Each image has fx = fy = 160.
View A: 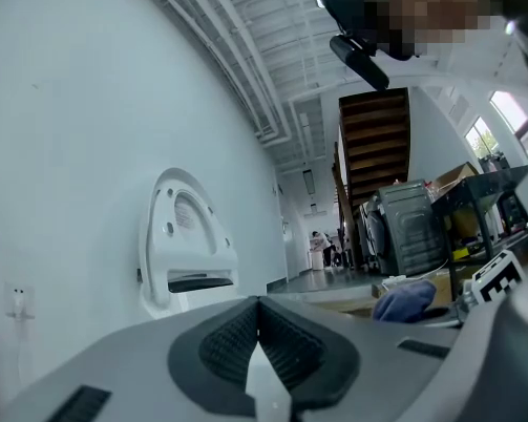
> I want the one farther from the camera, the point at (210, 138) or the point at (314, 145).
the point at (314, 145)
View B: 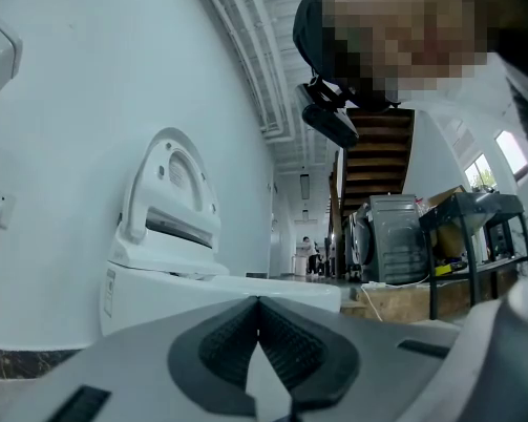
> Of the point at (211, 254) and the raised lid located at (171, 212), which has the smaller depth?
the raised lid located at (171, 212)
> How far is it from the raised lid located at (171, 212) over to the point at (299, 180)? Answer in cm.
370.6 cm
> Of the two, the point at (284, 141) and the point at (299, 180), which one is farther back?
the point at (299, 180)
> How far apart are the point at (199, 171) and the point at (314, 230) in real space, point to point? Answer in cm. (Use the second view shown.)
393.8 cm
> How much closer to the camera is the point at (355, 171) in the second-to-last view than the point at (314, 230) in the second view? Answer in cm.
150.8 cm
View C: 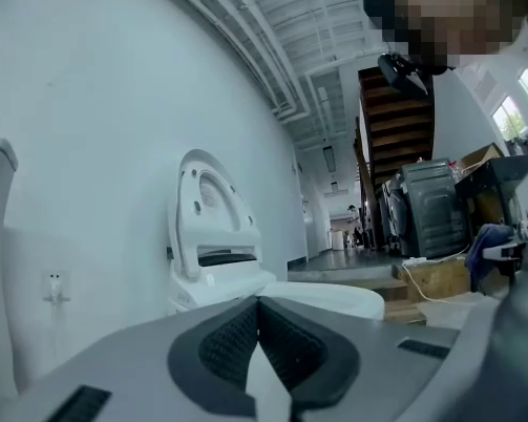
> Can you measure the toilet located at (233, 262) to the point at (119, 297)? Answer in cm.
38.8 cm
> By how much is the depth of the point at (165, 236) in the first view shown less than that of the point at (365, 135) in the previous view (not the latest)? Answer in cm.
185.1 cm
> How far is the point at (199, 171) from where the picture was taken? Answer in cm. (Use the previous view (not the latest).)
69.9 cm
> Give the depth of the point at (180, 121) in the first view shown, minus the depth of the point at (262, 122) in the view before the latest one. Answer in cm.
-151.5 cm
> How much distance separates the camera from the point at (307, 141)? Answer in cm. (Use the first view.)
266.4 cm
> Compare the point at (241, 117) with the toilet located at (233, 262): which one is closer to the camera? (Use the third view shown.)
the toilet located at (233, 262)
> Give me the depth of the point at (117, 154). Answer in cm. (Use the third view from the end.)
44.1 cm
